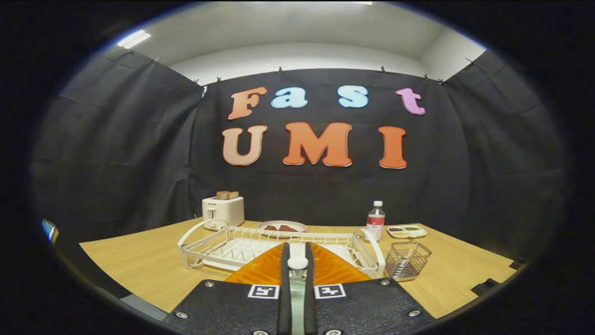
Prompt: Which lies at a shorter distance from the camera: the surface at <143, 127> or the bottle?
Response: The bottle

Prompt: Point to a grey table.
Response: No grey table in this image

Prompt: Is there a divided snack tray in view?
Response: Yes

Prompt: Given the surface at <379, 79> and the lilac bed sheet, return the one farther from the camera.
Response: Not in this picture

Prompt: Point to a cream toaster.
Response: <224, 209>

Prompt: How much distance separates the camera from the surface at <254, 59>?
Response: ~125.4cm

